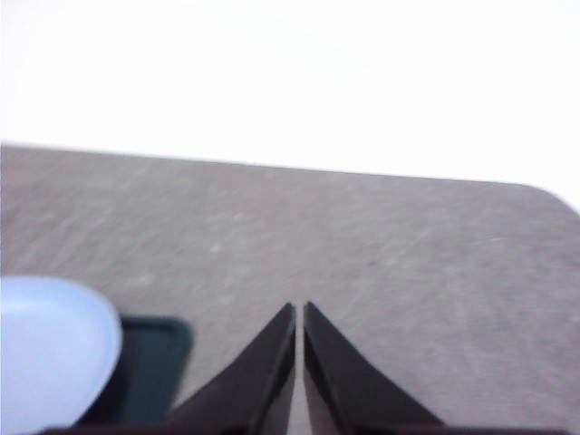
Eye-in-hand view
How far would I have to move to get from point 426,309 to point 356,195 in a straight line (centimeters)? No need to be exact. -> 27 cm
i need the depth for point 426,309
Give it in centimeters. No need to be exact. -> 43 cm
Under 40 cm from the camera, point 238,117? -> No
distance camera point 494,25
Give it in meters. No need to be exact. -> 0.63 m
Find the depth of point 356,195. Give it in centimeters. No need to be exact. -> 66 cm
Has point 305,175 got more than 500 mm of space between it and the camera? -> Yes
